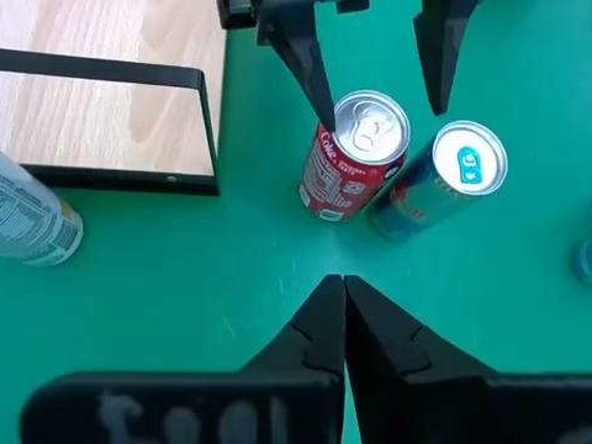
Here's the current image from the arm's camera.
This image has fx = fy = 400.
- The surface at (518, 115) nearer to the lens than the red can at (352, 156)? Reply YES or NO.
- NO.
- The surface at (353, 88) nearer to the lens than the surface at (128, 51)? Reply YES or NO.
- NO.
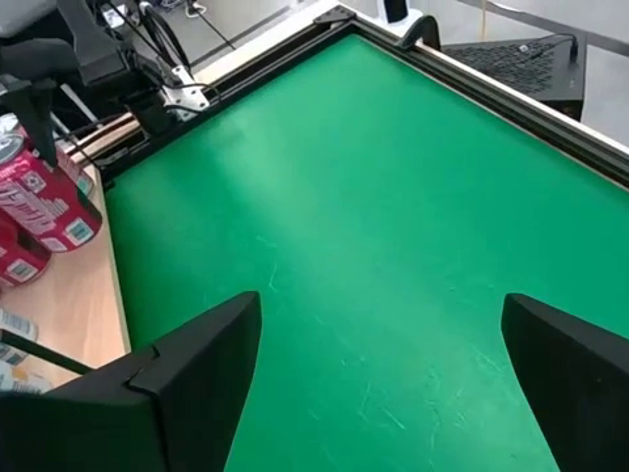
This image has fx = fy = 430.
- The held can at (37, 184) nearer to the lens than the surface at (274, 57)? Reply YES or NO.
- YES.
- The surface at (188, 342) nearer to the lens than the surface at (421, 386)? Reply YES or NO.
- YES.
